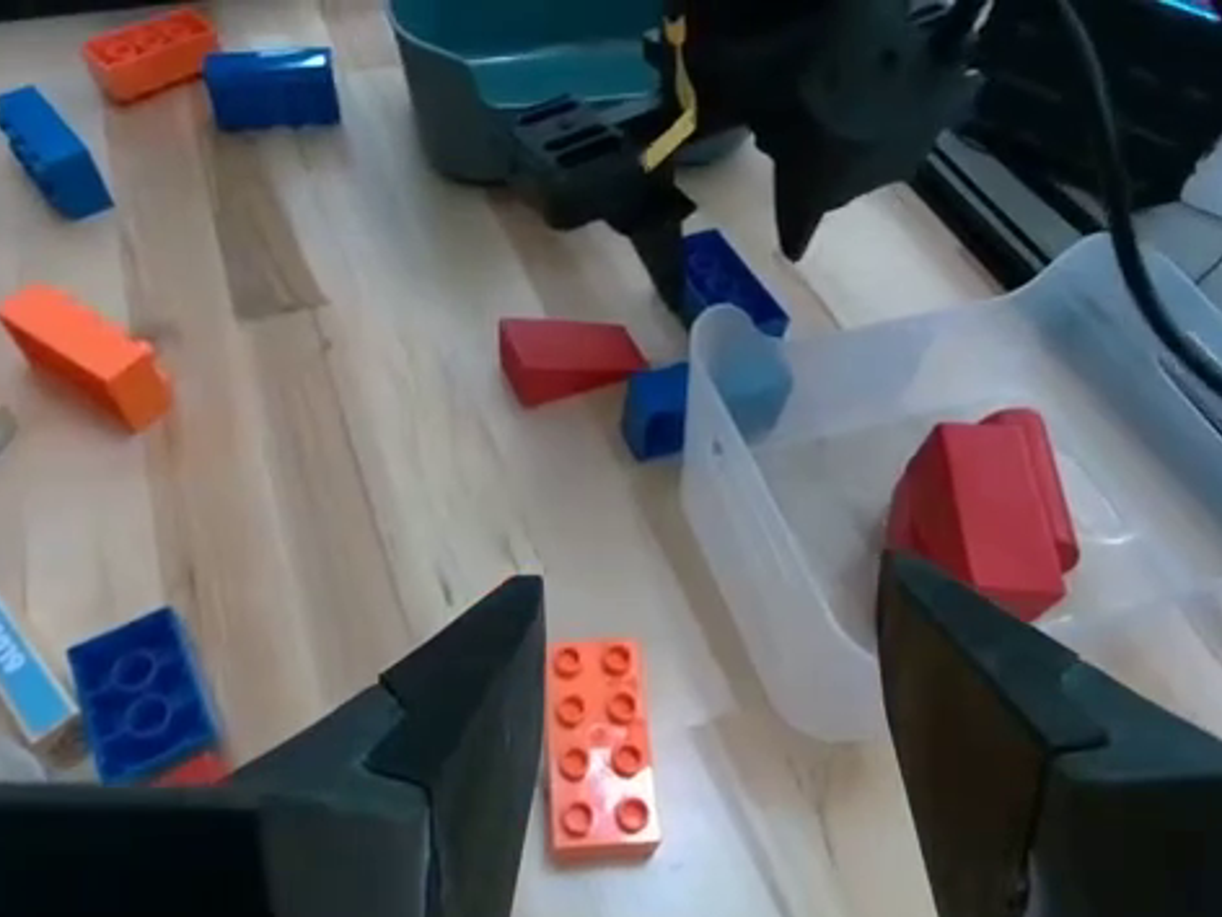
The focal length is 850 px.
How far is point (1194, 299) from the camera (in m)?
0.307
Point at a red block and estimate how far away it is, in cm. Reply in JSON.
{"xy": [565, 358], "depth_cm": 35.0}
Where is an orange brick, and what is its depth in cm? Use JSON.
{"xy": [146, 55], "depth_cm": 44.7}
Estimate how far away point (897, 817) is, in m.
0.269
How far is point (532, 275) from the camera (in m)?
0.402
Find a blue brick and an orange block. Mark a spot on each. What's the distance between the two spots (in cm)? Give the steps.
Blue brick: at (151, 724), depth ≈ 25.0 cm
Orange block: at (599, 752), depth ≈ 25.8 cm
Offset in the image plane ≈ 13.4 cm
Depth offset = 25.8 - 25.0 = 0.8 cm
Straight-line distance = √(offset in the image plane² + depth offset²) = √(13.4² + 0.8²) = 13.4 cm
